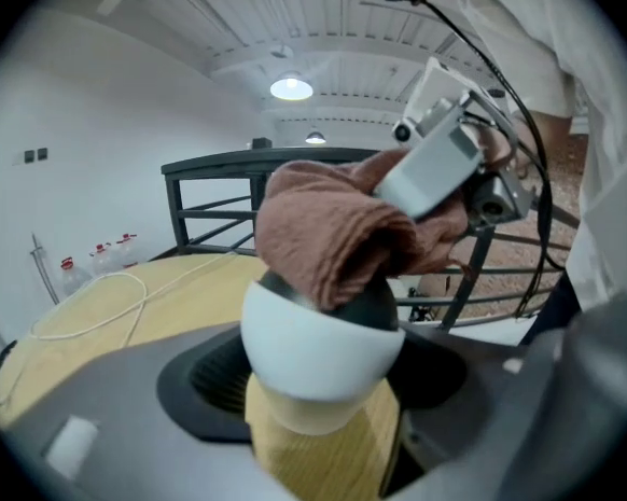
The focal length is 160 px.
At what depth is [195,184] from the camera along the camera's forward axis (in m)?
1.724

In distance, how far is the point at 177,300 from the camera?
7.88 inches

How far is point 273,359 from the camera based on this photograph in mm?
69

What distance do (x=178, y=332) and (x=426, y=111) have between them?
0.348 metres

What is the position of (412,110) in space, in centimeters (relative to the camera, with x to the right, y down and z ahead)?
(9.3, -13.0, 10.8)

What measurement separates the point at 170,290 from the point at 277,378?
264 mm

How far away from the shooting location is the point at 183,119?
1.235 metres

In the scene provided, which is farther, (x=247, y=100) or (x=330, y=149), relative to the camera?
(x=247, y=100)

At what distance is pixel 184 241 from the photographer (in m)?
0.674

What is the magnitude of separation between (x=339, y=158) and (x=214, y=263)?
403mm

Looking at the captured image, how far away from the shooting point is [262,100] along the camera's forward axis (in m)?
2.439

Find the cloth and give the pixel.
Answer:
[334, 244]

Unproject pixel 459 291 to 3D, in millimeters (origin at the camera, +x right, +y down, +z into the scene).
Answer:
(649, 189, 572)

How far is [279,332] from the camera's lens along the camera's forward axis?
0.067m

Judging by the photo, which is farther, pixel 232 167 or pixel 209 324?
pixel 232 167

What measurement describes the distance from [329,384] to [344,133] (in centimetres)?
438.3

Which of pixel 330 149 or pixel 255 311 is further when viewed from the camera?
pixel 330 149

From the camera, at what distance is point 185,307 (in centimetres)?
19.2
